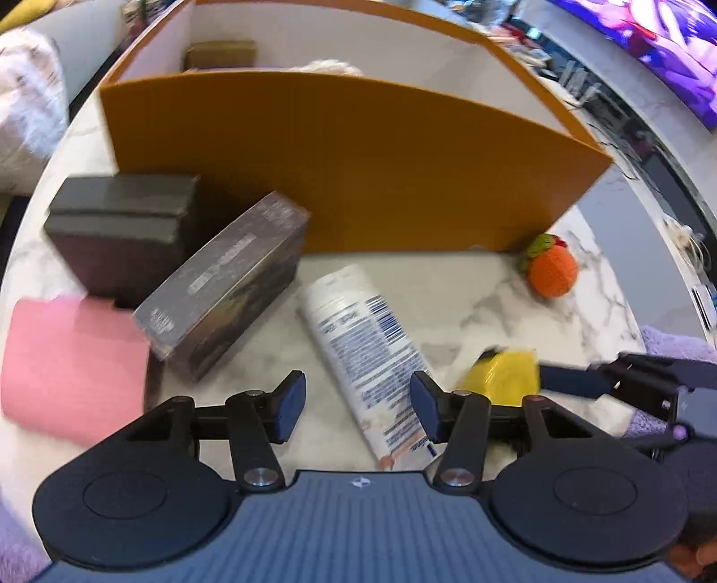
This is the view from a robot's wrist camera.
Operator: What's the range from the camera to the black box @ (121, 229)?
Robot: 100 millimetres
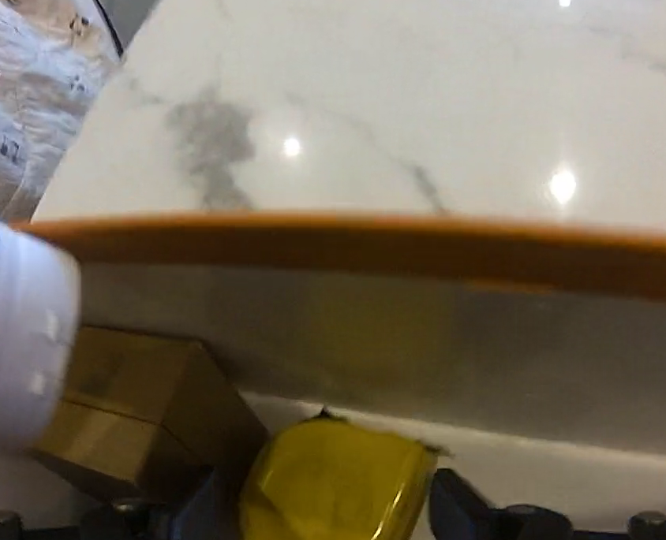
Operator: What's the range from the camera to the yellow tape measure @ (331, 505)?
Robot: 157 millimetres
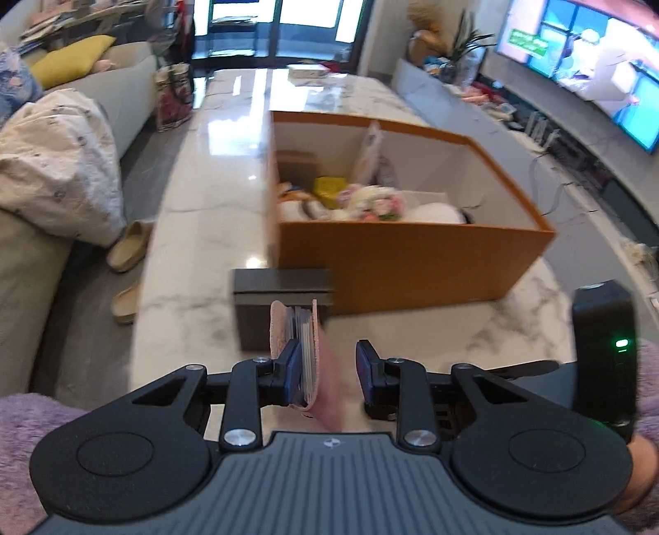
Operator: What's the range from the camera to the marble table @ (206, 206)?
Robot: 367 millimetres
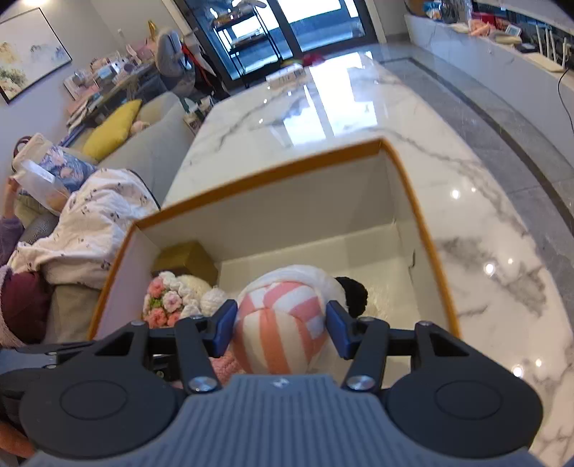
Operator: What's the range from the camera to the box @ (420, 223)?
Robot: 149 millimetres
